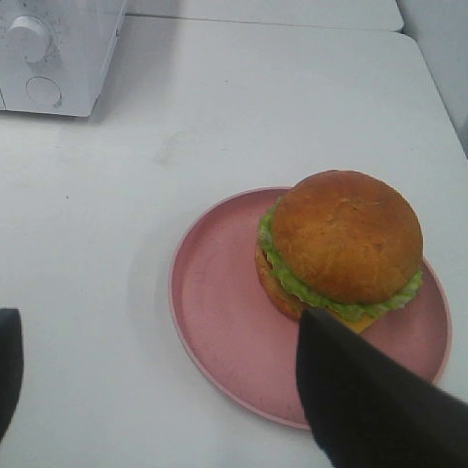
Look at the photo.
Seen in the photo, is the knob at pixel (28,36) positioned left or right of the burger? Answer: left
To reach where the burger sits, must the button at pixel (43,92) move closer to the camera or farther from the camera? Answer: closer
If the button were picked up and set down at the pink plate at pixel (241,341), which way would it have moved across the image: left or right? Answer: right
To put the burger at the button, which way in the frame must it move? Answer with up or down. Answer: up
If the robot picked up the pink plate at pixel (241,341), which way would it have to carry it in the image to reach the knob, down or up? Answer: up
